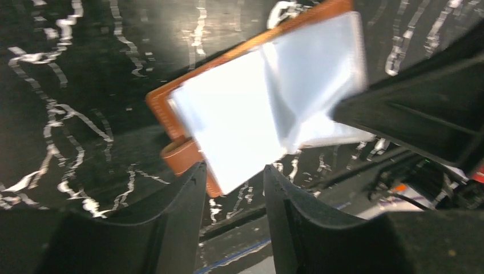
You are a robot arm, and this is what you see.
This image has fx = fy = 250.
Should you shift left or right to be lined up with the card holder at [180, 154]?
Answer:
left
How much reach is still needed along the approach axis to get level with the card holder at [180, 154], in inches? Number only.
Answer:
0.8
